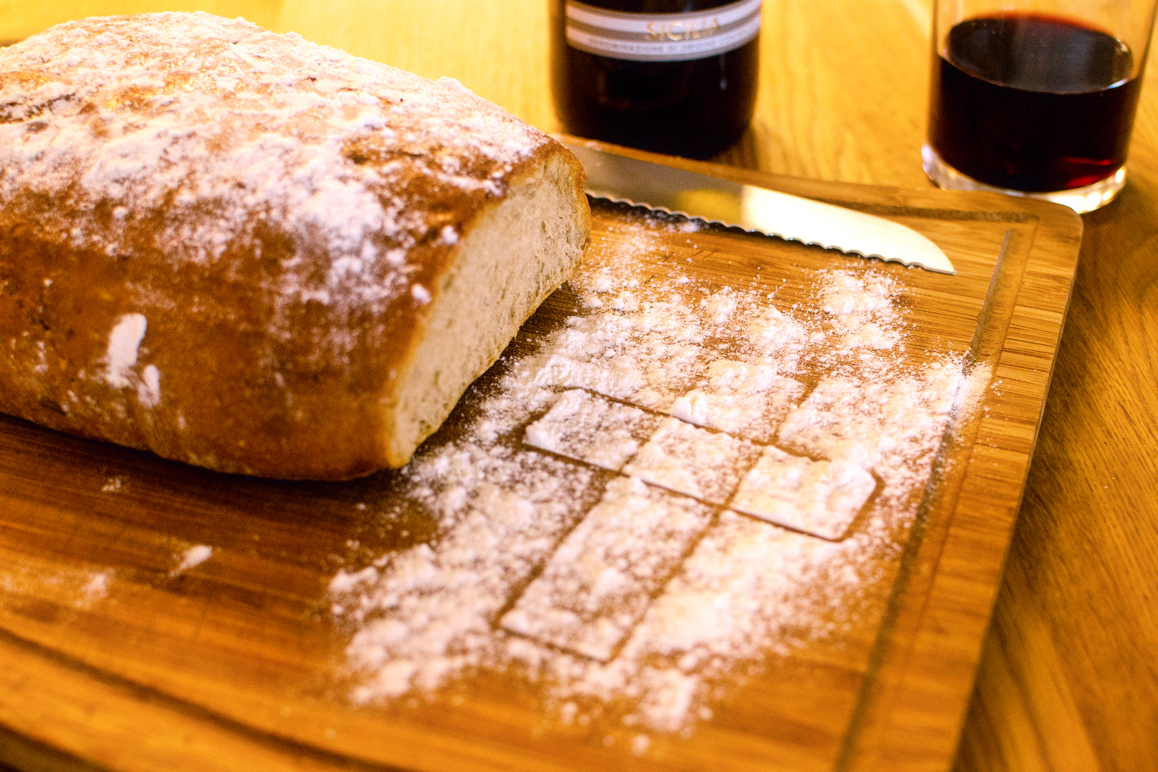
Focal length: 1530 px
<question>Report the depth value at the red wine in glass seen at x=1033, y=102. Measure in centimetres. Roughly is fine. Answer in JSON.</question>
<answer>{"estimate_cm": 55}</answer>
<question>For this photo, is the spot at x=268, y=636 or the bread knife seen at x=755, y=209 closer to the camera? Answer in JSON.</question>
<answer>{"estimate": "spot at x=268, y=636"}</answer>
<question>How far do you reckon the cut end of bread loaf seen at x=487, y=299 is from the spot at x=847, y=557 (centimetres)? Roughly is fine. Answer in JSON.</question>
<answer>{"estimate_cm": 14}</answer>
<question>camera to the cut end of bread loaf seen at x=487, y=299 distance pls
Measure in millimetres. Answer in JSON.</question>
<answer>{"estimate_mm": 479}</answer>
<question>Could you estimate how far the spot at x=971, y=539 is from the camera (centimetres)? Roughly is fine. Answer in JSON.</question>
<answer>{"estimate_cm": 44}</answer>
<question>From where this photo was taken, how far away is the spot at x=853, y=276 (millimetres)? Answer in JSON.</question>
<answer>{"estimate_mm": 536}</answer>
